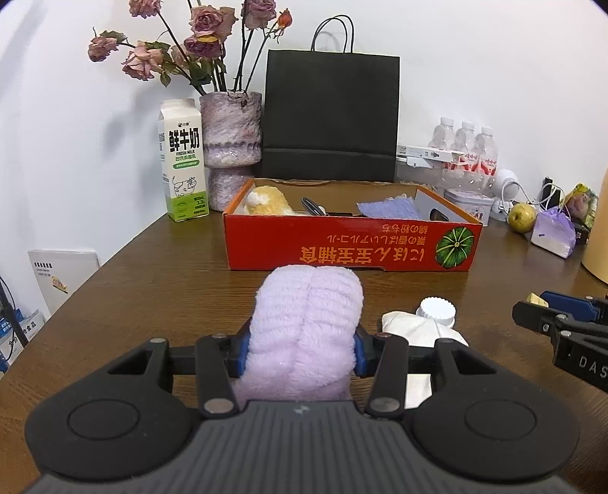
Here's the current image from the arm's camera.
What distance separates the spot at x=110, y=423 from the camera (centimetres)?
4.3
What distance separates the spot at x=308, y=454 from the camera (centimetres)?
4.4
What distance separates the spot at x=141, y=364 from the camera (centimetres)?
8.1
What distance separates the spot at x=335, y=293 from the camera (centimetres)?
13.3
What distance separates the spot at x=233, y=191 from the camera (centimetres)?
54.0
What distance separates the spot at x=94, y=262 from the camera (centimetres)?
72.8
